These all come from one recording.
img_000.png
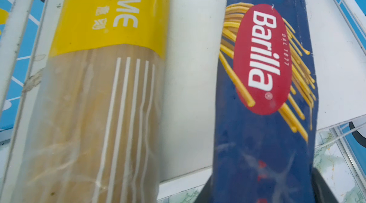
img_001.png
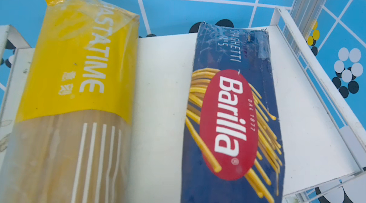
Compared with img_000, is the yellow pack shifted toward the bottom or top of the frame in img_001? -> Bottom
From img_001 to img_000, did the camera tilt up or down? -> Down
